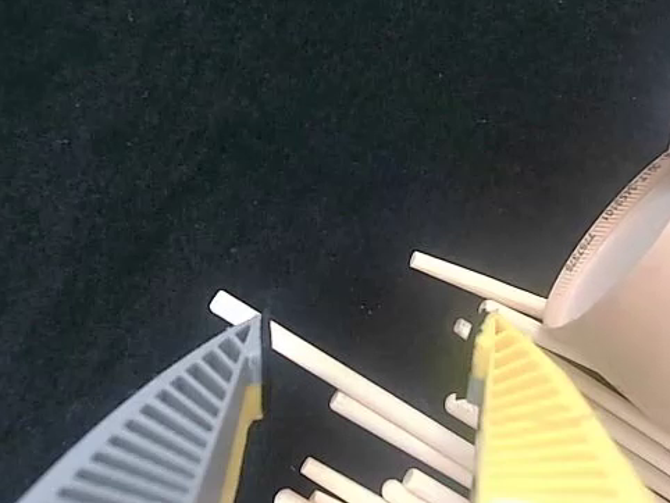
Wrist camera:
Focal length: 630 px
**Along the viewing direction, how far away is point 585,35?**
Approx. 18.4 cm.

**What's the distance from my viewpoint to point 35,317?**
Approx. 15.7 cm.

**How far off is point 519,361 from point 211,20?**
Approx. 12.0 cm.

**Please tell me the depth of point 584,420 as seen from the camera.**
Approx. 9.5 cm.

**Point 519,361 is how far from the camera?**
Approx. 11.0 cm.

